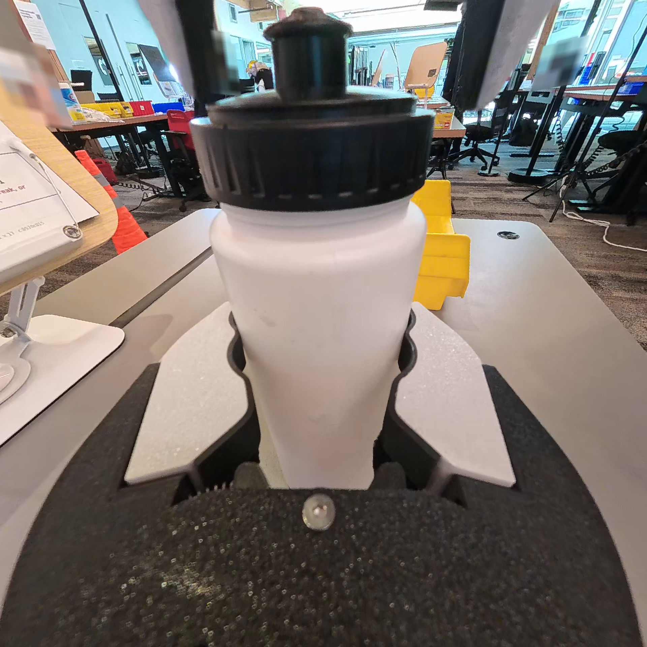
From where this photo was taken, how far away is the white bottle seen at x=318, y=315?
The depth is 7.5 cm.

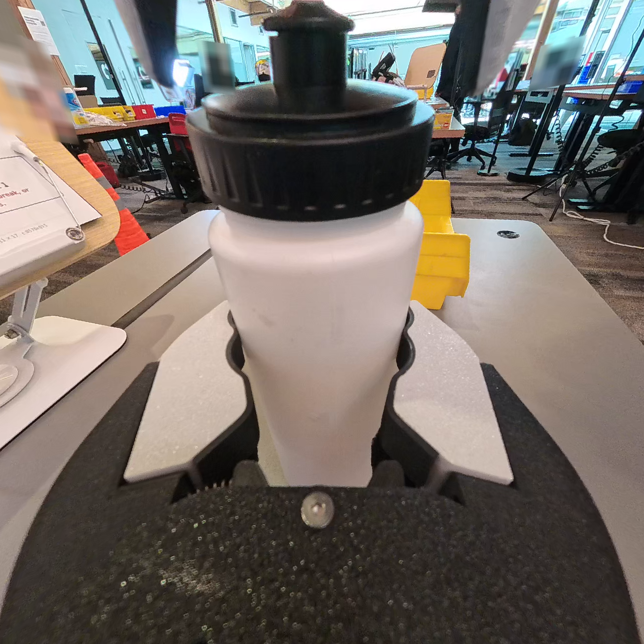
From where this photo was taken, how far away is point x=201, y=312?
The depth is 36.1 cm.

